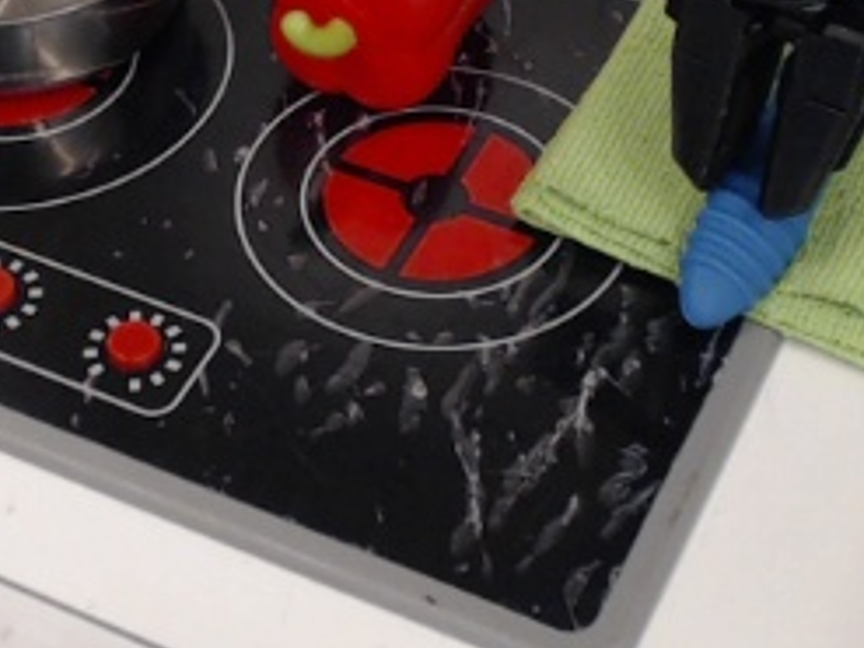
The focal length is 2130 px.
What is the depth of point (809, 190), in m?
0.440
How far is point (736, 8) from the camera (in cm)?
42.5
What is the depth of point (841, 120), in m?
0.426
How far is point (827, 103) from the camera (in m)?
0.425
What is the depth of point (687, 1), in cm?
43.1
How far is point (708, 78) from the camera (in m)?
0.438
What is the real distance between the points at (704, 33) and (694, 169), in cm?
3.5
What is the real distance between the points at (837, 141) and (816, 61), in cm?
1.8
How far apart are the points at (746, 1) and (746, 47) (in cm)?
1.4
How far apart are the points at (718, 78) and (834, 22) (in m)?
0.026
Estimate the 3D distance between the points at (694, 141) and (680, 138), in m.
0.003
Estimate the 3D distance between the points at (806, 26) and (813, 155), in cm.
2.7
